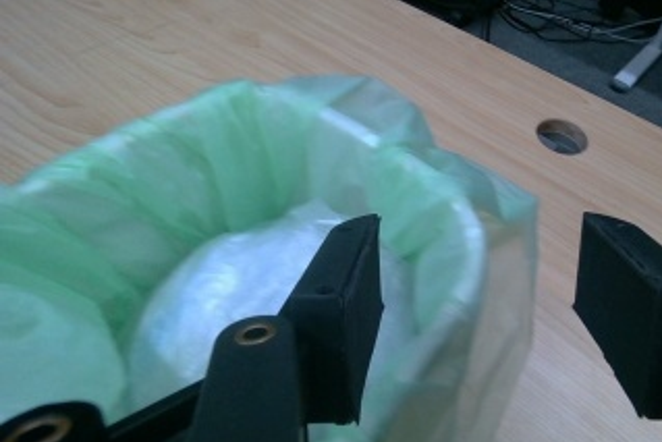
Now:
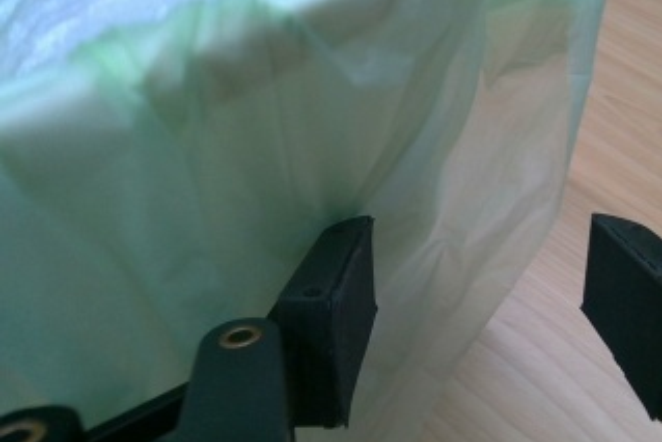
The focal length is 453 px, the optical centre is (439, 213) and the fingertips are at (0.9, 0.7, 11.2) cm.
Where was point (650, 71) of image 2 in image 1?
[497, 143]
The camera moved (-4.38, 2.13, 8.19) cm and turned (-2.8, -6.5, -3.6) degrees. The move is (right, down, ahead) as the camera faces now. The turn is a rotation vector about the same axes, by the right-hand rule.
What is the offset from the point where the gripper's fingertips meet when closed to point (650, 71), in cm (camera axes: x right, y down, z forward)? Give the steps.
Match in image 1: (497, 143)
Lens distortion: small
Without the rotation = (497, 143) rotated by (2.8, 6.5, 3.6) degrees = (556, 124)
Parallax in x = 556 - 650 = -94 px
Pixels from centre = 556 - 439 = 117 px
Depth = (focal length * move right - pixels from centre * move ahead) / parallax = (453 * (-4.38) - 117 * 8.19) / (-94) = (-1984.14 - 958.23) / (-94) = -2942.37 / (-94) = 31.3 cm
Right of the camera = (x - centre x) * depth / focal length = (650 - 439) * 31.3 / 453 = 14.6 cm
Down from the camera = (y - centre y) * depth / focal length = (71 - 213) * 31.3 / 453 = -9.8 cm
Offset = (right, down, depth) - fingertips = (14.6, -9.8, 31.3) - (0.9, 0.7, 11.2) = (13.7, -10.5, 20.1) cm
Is that point where the fingertips would close? no
